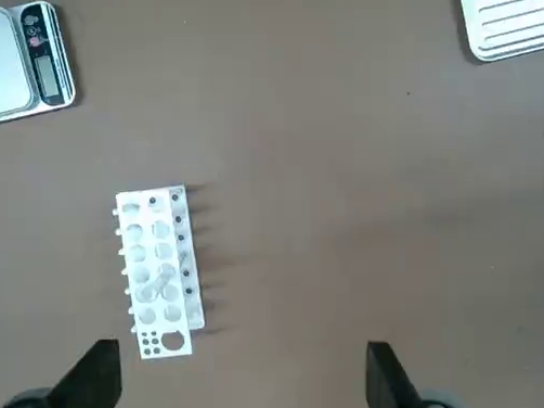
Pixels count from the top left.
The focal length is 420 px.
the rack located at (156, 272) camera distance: 0.546 m
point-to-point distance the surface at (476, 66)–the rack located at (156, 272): 0.531 m
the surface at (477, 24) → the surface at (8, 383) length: 0.898 m
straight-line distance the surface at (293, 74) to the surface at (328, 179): 0.161 m
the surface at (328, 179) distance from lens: 0.623 m
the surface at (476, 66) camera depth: 0.604 m
